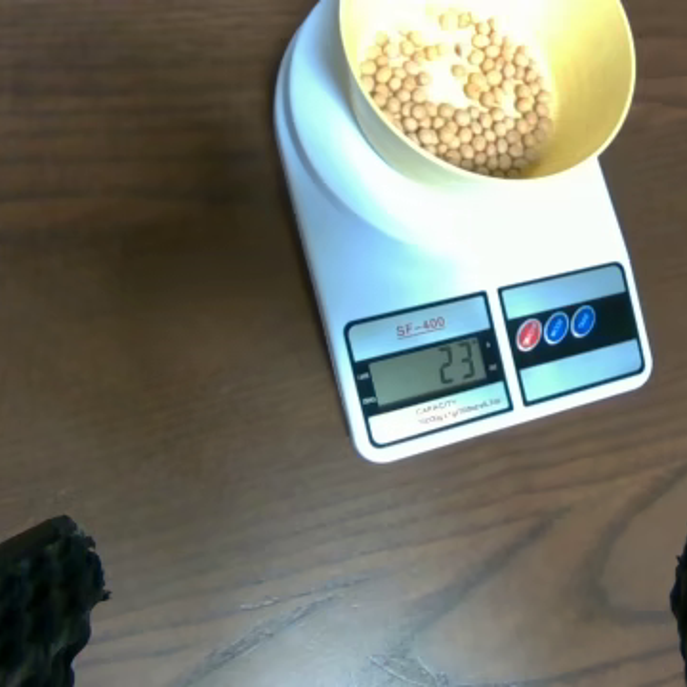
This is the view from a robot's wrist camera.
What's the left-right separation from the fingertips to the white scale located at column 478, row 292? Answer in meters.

right 0.039

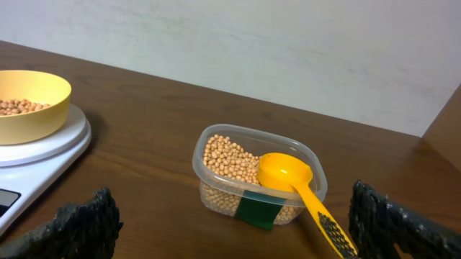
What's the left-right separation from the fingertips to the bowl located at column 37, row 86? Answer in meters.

left 0.261

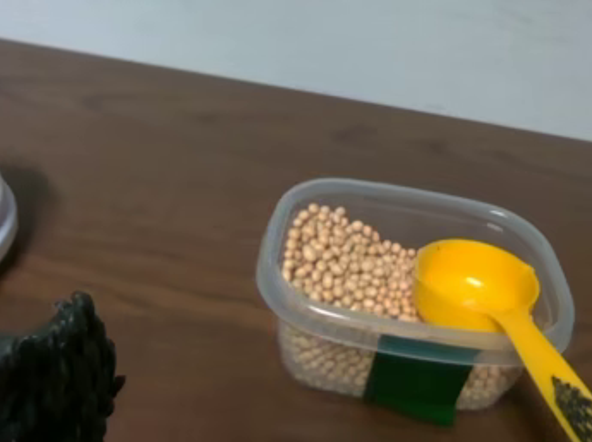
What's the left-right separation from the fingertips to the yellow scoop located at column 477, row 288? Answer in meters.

right 0.054

